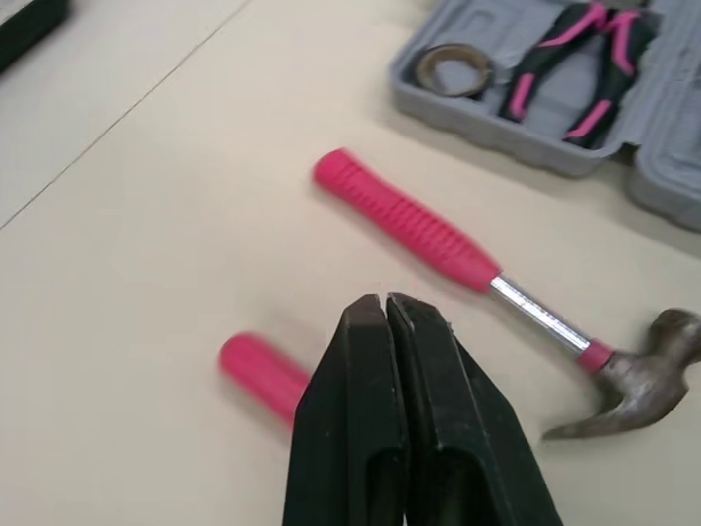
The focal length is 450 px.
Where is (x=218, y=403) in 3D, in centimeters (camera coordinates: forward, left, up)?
(18.8, 5.6, -5.9)

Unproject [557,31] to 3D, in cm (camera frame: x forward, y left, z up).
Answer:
(24.2, -11.1, 12.5)

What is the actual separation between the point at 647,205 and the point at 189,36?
289 mm

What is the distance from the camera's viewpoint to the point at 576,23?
24.0cm

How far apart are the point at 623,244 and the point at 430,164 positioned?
0.317 feet

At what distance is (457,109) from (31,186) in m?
0.236

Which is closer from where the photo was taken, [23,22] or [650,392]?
[650,392]

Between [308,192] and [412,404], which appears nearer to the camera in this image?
[412,404]

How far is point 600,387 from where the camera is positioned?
0.178 metres

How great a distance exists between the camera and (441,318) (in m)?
0.081

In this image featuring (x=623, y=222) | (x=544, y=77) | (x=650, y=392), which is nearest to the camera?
(x=650, y=392)

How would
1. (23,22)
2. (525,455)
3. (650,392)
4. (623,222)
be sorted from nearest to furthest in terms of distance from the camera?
(525,455), (650,392), (623,222), (23,22)

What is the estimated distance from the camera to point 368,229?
0.218 m

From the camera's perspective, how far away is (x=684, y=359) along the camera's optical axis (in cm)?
16.7

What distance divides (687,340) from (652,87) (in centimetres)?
13.0

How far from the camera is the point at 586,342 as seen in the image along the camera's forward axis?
18.0cm

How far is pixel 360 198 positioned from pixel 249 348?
0.286ft

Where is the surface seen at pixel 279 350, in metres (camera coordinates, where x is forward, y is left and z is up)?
(0.195, 0.031, -0.038)

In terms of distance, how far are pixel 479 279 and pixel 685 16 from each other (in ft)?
0.624

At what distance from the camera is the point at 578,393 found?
0.179 meters

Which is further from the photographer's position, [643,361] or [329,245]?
[329,245]

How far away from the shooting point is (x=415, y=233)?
0.672 ft

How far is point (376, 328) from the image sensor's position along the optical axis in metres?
0.077
